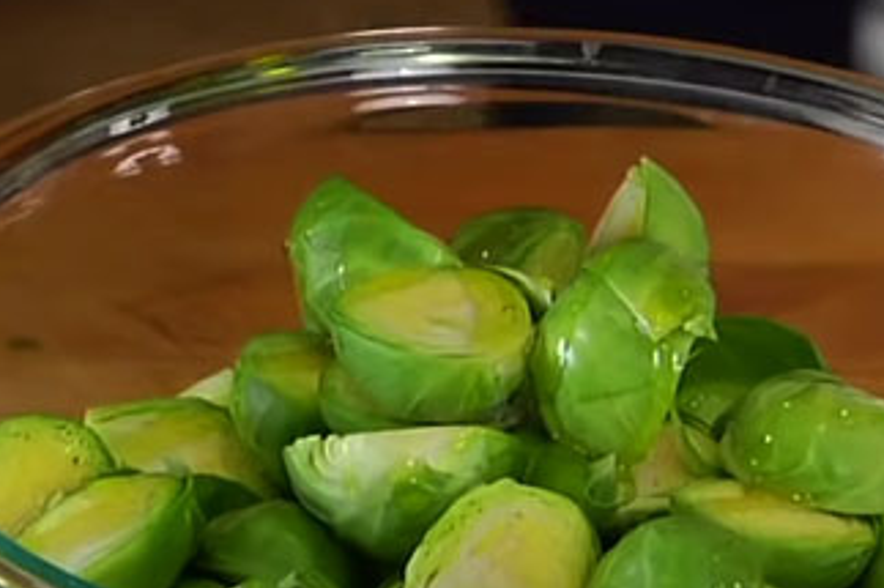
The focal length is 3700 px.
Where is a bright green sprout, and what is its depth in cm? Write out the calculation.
Pixel: (395, 479)
Edge pixels: (296, 496), (526, 455)
Span in the image = sqrt((526 - 296)^2 + (496 - 455)^2) = 234 px
True span ≈ 3.8 cm
Depth = focal length * true span / span in the image = 3700 * 3.8 / 234 = 60.1 cm
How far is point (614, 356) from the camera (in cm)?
60.8
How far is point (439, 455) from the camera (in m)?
0.608
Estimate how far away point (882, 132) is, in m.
0.720
